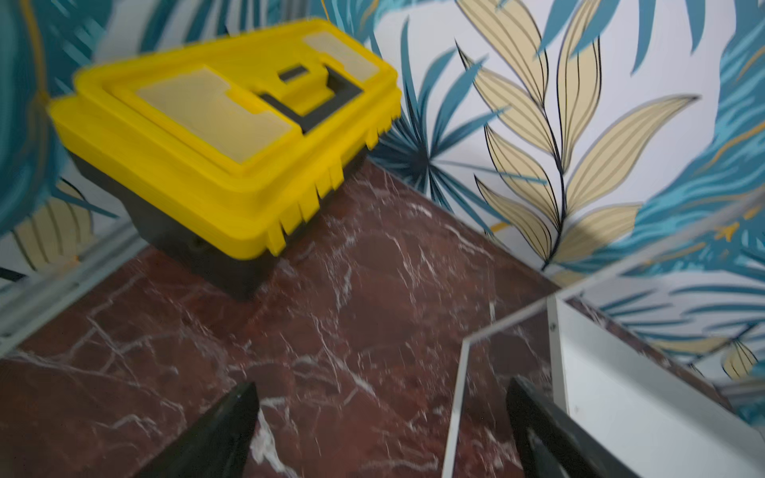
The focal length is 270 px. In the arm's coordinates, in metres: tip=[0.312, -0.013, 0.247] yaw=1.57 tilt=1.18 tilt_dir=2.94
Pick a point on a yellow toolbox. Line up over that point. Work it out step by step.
Yellow toolbox: at (219, 132)
Going straight down, the gripper lands at: (275, 436)
Gap right in the image ≈ -0.109 m
Gap up in the image ≈ 0.171 m
Image right, in the arm's axes = (cos(yaw), sin(yaw)) = (cos(1.57), sin(1.57)) = (0.001, 1.000)
Image up, in the arm's axes = (-sin(yaw), cos(yaw)) = (-1.000, 0.001)
Move = gap right × image right + gap up × image up = -0.109 × (0.001, 1.000) + 0.171 × (-1.000, 0.001) = (-0.171, -0.109) m
Goal = tip + move = (0.312, -0.013) + (-0.171, -0.109) = (0.141, -0.122) m
Length of the move = √((-0.171)² + (-0.109)²) = 0.203 m
Lined up to begin with (within 0.02 m)? 0.203 ≥ 0.02, so no
